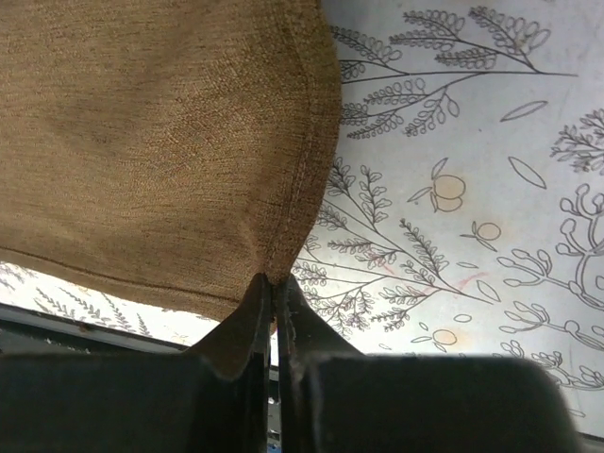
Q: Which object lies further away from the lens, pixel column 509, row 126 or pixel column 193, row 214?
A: Pixel column 193, row 214 is the farther one.
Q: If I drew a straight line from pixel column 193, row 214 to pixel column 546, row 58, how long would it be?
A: They're about 132 millimeters apart.
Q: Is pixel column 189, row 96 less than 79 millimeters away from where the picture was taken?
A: no
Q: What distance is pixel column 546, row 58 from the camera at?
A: That's 104 millimeters.
